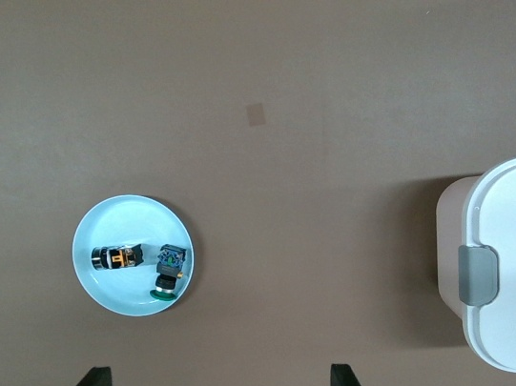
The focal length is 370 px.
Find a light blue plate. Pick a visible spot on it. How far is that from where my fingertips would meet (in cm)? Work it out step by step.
Where the fingertips would meet: pixel (224, 372), depth ≈ 16.4 cm
Light blue plate: pixel (124, 219), depth ≈ 55.8 cm
Forward = object depth − fingertip depth = 55.8 − 16.4 = 39.4 cm
Right of the fingertips ≈ -17.5 cm
Down from the fingertips ≈ -8.2 cm
Distance = √(forward² + right² + down²) = √(39.4² + (-17.5)² + (-8.2)²) = 43.9 cm
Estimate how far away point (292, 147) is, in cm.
52.7
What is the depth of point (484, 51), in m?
0.492
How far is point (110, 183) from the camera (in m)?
0.553
